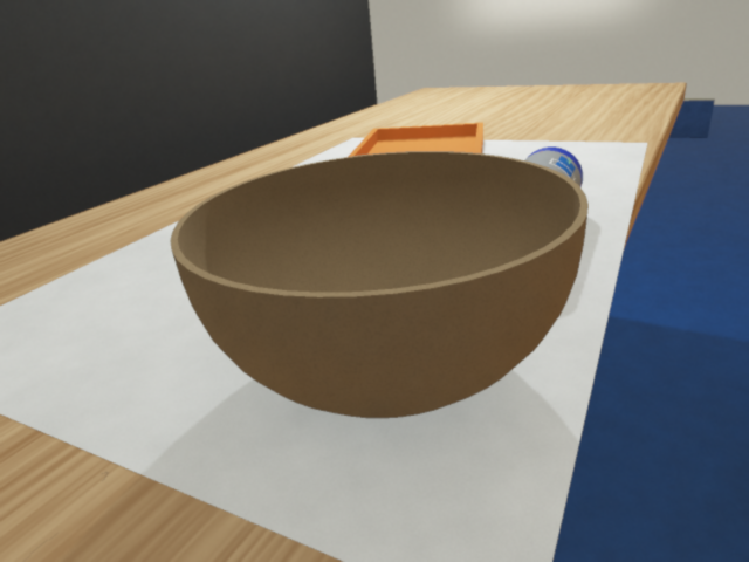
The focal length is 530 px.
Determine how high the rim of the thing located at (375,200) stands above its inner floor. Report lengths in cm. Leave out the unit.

8.6

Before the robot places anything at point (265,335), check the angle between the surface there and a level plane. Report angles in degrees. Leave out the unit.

84

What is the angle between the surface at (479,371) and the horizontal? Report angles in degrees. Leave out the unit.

67

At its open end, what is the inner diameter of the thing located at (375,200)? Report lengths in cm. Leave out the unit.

17.6

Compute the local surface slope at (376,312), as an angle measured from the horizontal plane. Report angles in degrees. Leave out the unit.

89

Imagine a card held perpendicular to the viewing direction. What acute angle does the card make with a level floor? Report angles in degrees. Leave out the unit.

63

